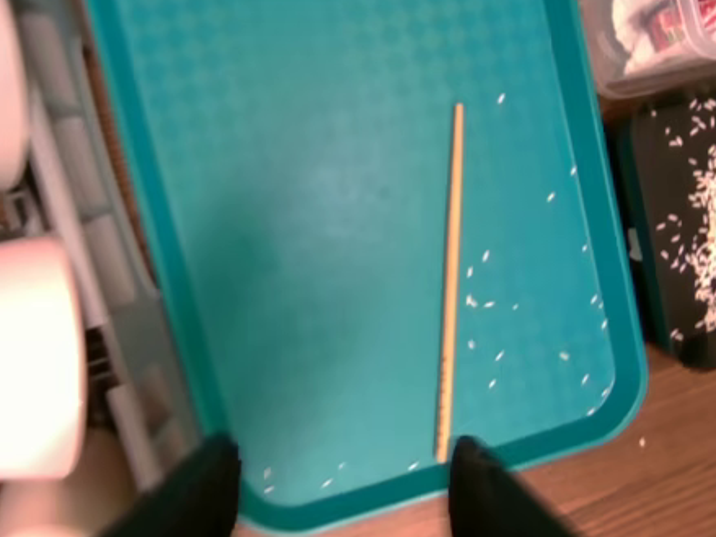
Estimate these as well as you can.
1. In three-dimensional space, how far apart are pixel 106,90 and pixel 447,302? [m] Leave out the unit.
0.255
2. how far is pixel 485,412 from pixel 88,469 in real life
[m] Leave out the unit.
0.250
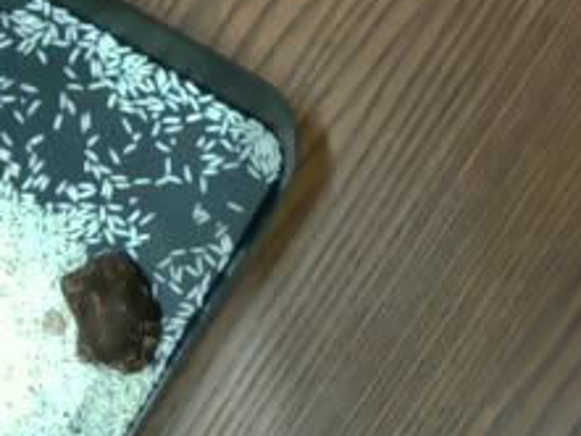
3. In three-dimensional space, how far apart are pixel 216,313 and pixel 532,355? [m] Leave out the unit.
0.111
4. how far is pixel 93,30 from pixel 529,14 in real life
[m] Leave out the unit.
0.154
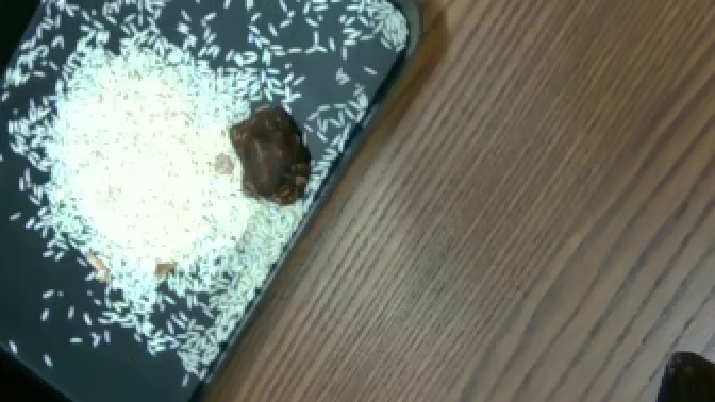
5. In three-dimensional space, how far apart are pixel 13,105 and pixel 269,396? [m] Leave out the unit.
0.192
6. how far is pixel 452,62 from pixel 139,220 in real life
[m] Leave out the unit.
0.166
